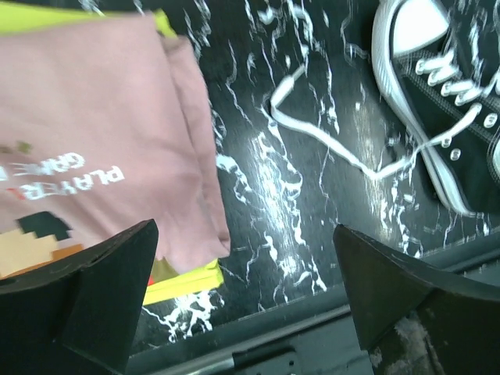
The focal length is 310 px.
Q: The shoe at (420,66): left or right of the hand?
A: Going by the photo, right.
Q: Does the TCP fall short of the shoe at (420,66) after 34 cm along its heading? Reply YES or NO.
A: NO
